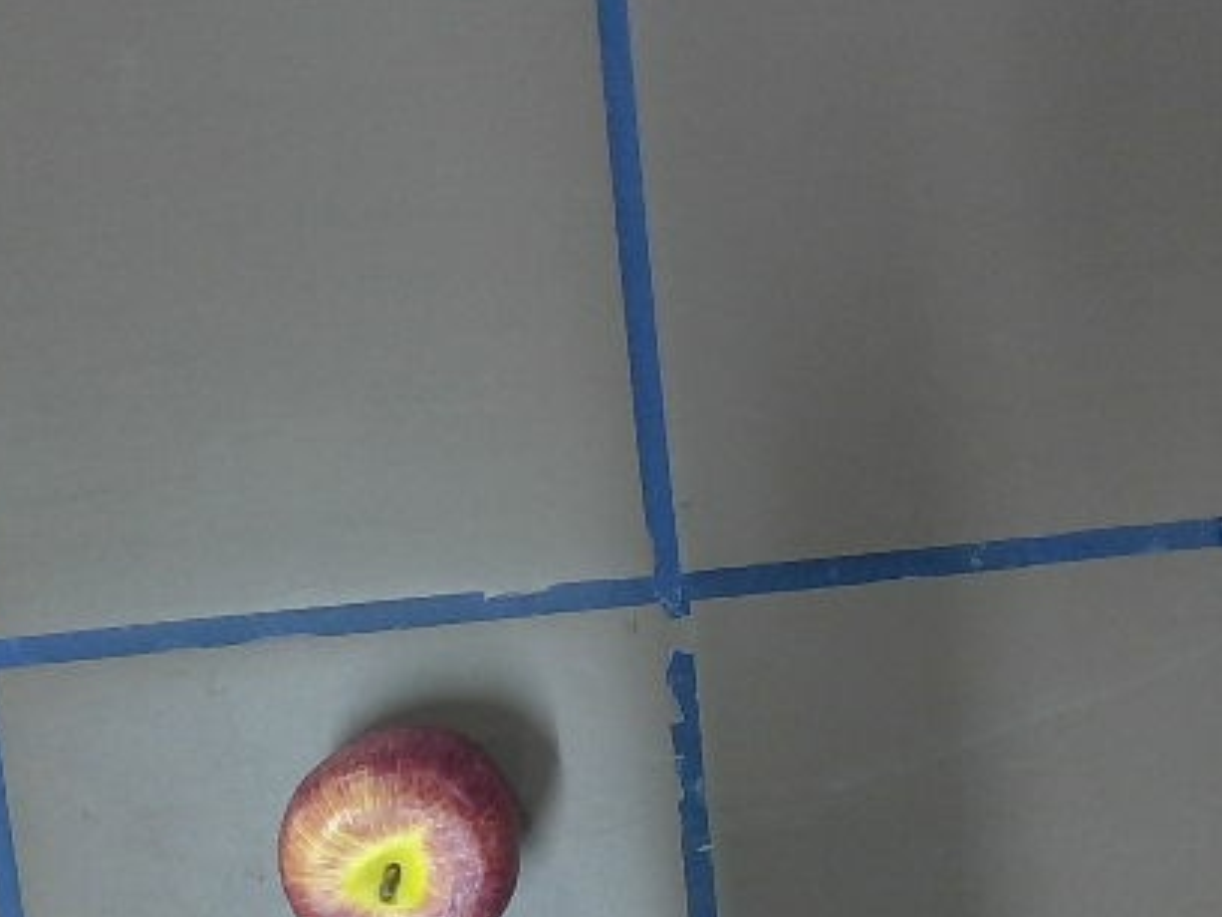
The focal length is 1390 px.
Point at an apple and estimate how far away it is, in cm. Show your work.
Position in the image: (398, 849)
Edge pixels: (279, 851), (518, 851)
Size in pixels = 518 - 279 = 239 px
Actual size: about 7.2 cm
Distance from the camera = focal length * actual size / size in pixels = 1390 * 7.2 / 239 = 41.9 cm
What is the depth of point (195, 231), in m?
0.455
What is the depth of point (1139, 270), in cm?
45.8
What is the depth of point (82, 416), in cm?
46.2
